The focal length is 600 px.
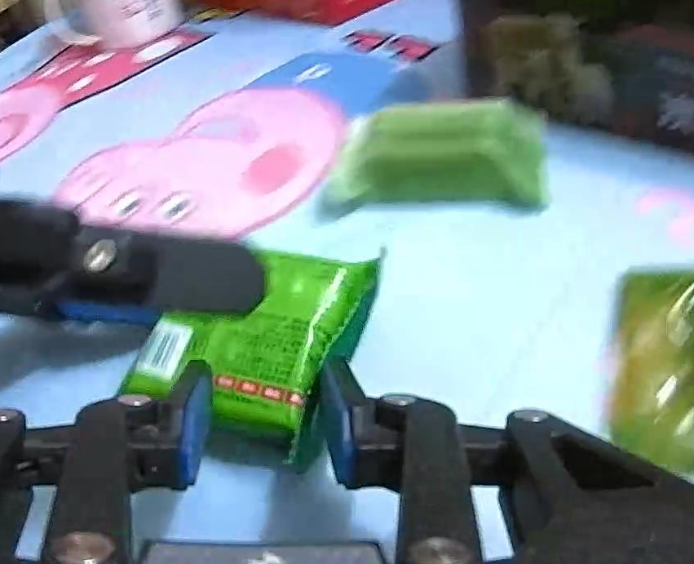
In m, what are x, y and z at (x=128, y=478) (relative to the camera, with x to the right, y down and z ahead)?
(-0.027, 0.026, 0.072)

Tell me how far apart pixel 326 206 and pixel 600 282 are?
0.11 meters

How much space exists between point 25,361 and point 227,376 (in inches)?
4.95

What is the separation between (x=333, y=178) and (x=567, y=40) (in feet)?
0.38

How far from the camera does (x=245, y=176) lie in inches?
10.86

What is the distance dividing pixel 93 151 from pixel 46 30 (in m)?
0.35

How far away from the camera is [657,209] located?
205 millimetres

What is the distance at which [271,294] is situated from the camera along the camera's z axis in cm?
15.1

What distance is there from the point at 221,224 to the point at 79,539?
204 mm

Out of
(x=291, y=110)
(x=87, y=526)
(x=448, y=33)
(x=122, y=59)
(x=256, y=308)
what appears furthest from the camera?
(x=122, y=59)

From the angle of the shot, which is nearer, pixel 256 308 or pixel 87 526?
pixel 87 526

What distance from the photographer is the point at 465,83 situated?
30.3cm

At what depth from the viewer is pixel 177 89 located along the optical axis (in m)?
0.37

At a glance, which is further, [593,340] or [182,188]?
[182,188]

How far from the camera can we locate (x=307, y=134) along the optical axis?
0.29 m

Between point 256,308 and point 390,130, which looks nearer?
point 256,308

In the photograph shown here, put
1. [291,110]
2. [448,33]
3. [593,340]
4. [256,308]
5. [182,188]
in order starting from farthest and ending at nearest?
[448,33]
[291,110]
[182,188]
[593,340]
[256,308]

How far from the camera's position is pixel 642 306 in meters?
0.17

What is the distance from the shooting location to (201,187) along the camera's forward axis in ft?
0.91

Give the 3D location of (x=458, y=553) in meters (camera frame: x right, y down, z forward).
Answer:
(0.013, 0.030, 0.061)

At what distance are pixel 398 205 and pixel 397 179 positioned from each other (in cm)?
1.0

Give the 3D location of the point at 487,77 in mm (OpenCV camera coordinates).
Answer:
(67, -92, 264)

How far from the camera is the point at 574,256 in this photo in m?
0.20
